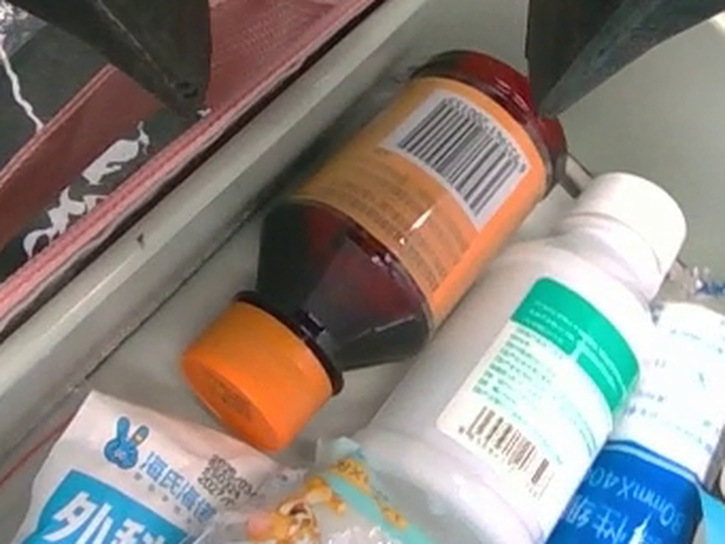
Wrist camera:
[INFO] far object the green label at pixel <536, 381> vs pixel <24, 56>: pixel <24, 56>
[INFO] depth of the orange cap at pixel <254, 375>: 18 cm
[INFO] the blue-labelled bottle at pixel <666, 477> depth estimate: 21 cm
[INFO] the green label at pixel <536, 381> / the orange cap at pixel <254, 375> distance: 6 cm
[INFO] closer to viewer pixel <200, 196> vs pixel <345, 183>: pixel <200, 196>
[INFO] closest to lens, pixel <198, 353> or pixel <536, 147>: pixel <198, 353>
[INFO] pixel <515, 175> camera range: 21 cm
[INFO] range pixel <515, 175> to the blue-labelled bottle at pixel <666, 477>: 8 cm
